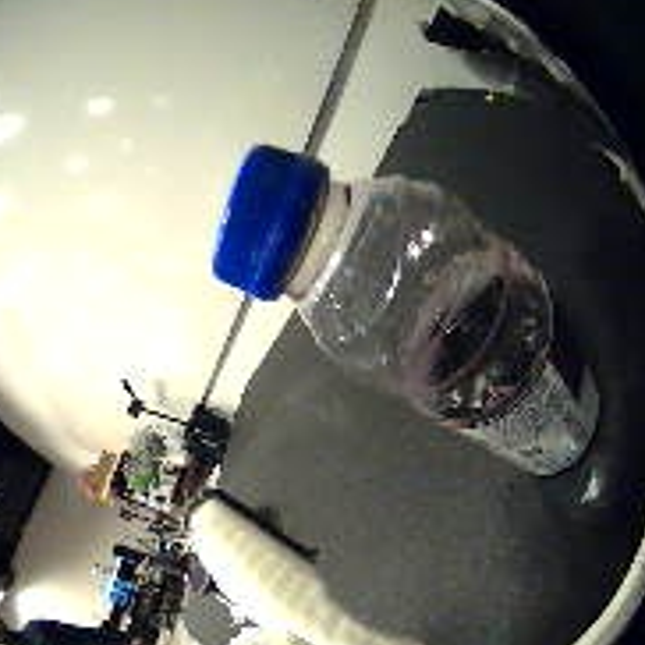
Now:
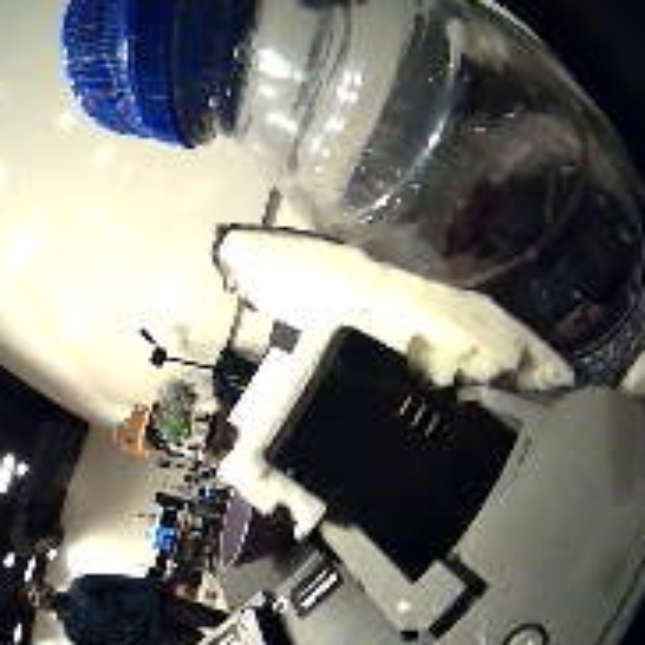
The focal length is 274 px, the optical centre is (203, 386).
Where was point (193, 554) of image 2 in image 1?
[150, 610]
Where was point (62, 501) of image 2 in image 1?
[15, 542]
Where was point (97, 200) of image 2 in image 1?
[101, 259]
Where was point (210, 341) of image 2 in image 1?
[186, 399]
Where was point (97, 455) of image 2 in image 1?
[57, 499]
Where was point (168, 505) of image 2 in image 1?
[127, 557]
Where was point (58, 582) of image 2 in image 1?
[9, 622]
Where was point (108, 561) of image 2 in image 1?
[58, 610]
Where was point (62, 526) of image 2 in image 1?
[13, 568]
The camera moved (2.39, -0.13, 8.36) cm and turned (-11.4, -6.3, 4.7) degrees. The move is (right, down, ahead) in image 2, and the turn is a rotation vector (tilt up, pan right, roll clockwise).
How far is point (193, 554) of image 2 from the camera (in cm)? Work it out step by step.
In image 1: (150, 610)
Lens distortion: too large to triangulate
Depth by eye: about 481.1 cm
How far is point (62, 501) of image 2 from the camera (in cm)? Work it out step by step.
In image 1: (15, 542)
Lens distortion: too large to triangulate
Depth by eye: about 540.8 cm
